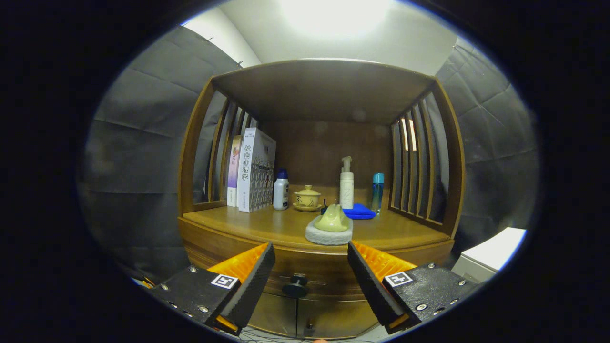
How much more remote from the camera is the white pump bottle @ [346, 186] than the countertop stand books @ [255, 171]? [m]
0.07 m

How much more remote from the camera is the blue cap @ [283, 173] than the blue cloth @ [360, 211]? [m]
0.06 m

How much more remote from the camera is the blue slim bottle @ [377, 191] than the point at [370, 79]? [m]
0.16 m

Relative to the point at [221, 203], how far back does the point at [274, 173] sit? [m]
0.18 m

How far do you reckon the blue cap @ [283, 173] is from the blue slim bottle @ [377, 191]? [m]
0.28 m

